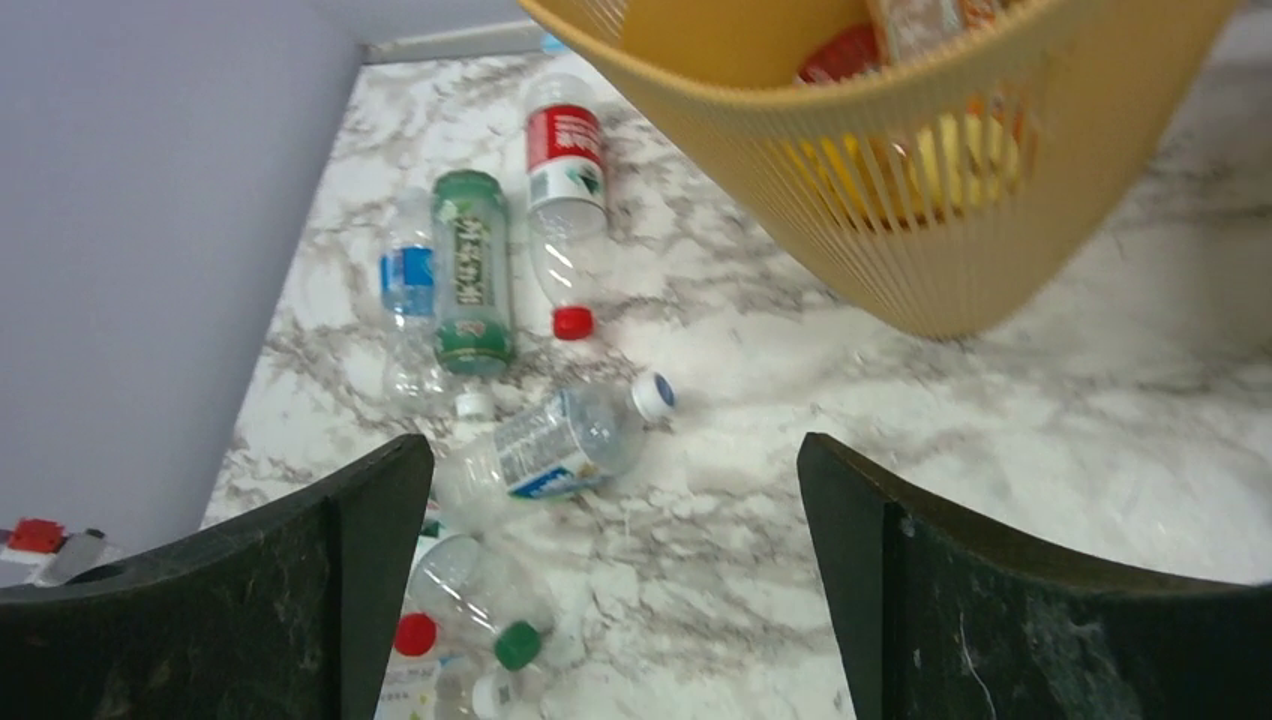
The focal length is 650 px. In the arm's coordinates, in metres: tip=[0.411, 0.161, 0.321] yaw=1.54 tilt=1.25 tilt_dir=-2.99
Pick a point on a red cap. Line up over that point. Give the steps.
Red cap: pixel (572, 318)
Going straight down, the gripper lands at: (865, 527)
Gap right in the image ≈ -0.187 m
Gap up in the image ≈ 0.160 m
Image right, in the arm's axes = (cos(yaw), sin(yaw)) = (cos(1.54), sin(1.54)) = (0.031, 1.000)
Image up, in the arm's axes = (-sin(yaw), cos(yaw)) = (-1.000, 0.031)
Move = gap right · image right + gap up · image up = -0.187 · (0.031, 1.000) + 0.160 · (-1.000, 0.031) = (-0.166, -0.182) m
New position = tip + move = (0.411, 0.161) + (-0.166, -0.182) = (0.245, -0.021) m
Distance to move = √((-0.166)² + (-0.182)²) = 0.246 m
Lined up before moving (within 0.02 m)? 0.246 ≥ 0.02, so no
